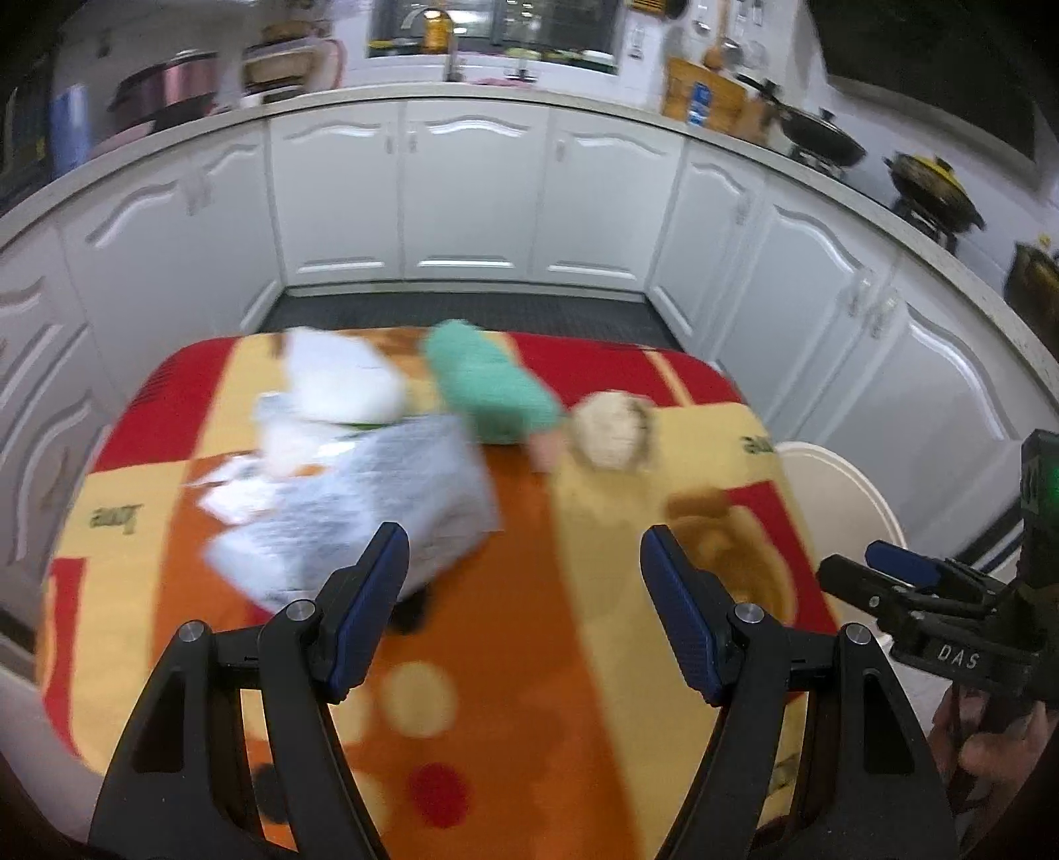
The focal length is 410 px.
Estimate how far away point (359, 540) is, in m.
0.156
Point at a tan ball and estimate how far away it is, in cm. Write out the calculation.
Location: (613, 430)
Edges: (567, 428), (652, 433)
Size in pixels = √((652 − 567)² + (433 − 428)²) = 85 px
Real size ≈ 5.4 cm
Depth = focal length × real size / size in pixels = 410 × 5.4 / 85 = 26.0 cm
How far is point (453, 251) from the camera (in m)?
1.317
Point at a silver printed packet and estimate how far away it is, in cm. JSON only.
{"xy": [371, 497], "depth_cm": 16.3}
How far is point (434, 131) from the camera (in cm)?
98.0
